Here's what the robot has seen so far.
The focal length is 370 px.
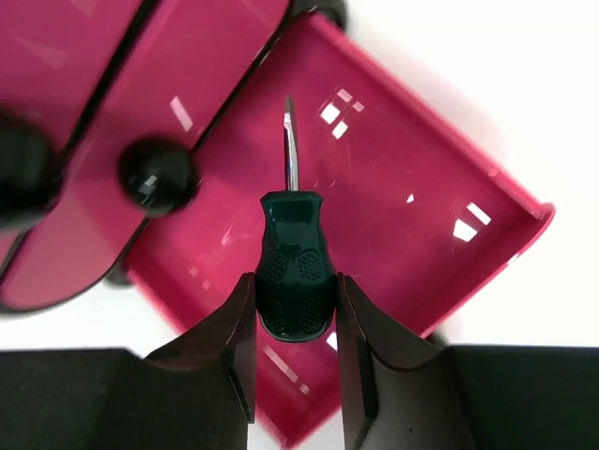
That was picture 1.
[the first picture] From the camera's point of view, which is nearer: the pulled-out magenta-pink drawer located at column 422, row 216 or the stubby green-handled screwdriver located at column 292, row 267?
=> The stubby green-handled screwdriver
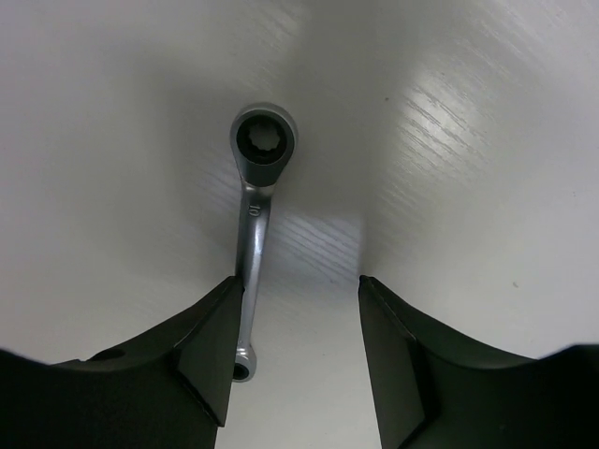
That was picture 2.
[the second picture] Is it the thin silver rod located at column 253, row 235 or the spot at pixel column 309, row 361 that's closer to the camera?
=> The thin silver rod located at column 253, row 235
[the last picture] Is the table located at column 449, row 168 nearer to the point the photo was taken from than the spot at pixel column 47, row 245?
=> Yes
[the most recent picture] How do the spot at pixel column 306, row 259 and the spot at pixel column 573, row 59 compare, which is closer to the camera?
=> The spot at pixel column 573, row 59
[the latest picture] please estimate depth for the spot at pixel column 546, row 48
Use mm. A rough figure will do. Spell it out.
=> One hundred five millimetres
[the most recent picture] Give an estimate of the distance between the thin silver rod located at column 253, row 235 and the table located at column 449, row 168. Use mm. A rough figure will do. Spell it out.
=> Seventy-four millimetres
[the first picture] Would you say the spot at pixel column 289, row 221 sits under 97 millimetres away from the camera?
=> No
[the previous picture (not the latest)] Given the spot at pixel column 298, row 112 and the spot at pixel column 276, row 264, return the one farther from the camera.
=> The spot at pixel column 298, row 112
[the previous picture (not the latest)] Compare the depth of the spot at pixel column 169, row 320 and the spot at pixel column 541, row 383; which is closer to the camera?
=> The spot at pixel column 541, row 383
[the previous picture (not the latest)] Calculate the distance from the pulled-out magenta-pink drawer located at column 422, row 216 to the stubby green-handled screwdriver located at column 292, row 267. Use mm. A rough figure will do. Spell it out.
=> Eighty-six millimetres
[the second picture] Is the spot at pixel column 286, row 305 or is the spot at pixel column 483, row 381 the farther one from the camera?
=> The spot at pixel column 286, row 305
